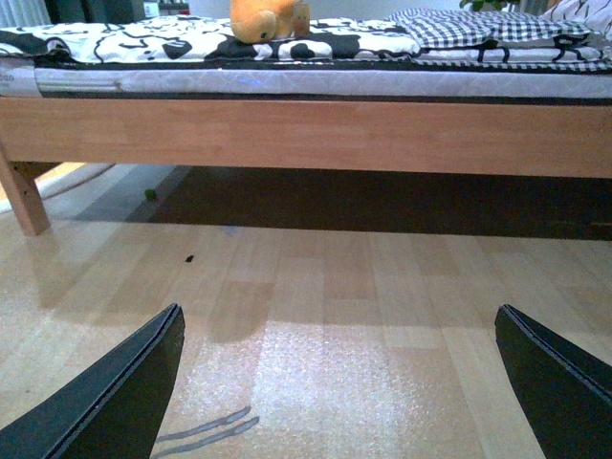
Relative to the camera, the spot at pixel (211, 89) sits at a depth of 91 cm.
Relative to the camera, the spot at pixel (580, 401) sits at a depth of 7 cm.
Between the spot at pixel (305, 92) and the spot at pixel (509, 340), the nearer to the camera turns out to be the spot at pixel (509, 340).
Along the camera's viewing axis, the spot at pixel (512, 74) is 87 cm out.
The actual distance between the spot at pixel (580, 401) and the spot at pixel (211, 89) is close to 96 cm.
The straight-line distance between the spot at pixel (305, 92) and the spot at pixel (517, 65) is 50 cm.
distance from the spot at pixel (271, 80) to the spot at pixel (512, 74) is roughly 56 cm
